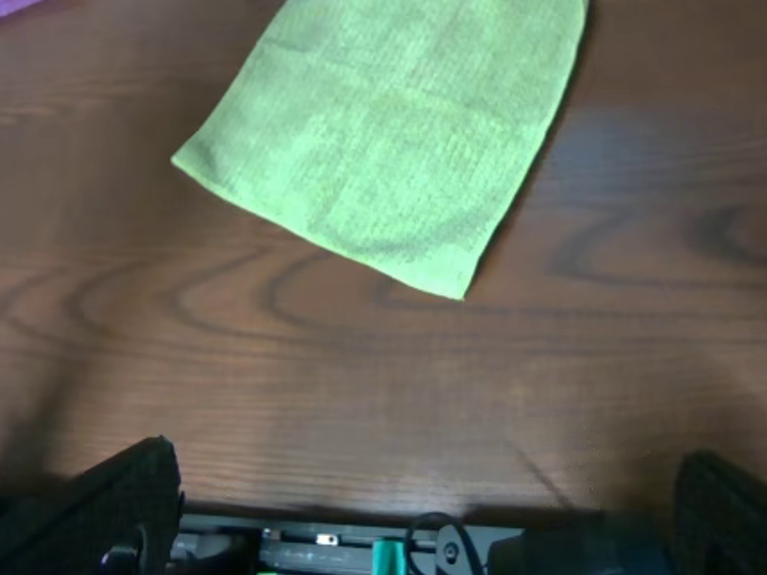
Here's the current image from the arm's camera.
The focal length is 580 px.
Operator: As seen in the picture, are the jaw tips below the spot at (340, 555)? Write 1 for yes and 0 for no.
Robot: 0
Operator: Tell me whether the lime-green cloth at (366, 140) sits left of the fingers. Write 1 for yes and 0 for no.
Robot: 1
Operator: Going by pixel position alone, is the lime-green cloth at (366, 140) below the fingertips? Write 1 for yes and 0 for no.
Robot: 0
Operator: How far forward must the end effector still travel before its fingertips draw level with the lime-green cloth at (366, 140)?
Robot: 413 mm
